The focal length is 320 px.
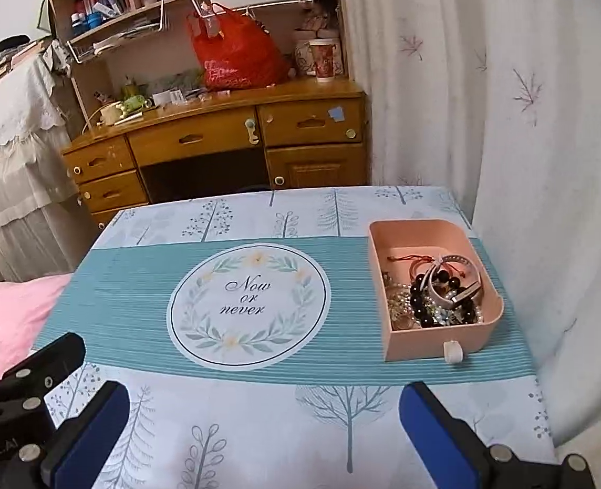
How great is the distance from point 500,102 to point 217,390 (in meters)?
0.454

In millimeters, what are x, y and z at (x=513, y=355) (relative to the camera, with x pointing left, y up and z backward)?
(-239, -110, -283)

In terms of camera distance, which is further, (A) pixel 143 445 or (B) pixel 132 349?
(B) pixel 132 349

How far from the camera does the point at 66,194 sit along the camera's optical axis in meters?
1.161

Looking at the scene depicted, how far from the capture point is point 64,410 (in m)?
0.263

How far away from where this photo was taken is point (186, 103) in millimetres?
1093

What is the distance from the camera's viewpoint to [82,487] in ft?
0.176

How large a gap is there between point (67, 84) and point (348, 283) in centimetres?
152.8

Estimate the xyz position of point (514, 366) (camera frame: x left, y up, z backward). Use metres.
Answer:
(-0.235, -0.119, -0.272)

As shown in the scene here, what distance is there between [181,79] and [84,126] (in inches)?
20.75

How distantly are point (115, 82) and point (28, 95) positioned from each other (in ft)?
1.632

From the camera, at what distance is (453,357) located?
26.4cm

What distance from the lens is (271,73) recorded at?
3.615 feet

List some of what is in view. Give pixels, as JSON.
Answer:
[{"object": "dark bead bracelet", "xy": [434, 298]}]

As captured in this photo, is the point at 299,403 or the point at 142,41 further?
the point at 142,41

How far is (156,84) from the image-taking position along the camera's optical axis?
1372 millimetres

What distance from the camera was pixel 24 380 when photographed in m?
0.080

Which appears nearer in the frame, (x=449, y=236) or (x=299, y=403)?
(x=299, y=403)
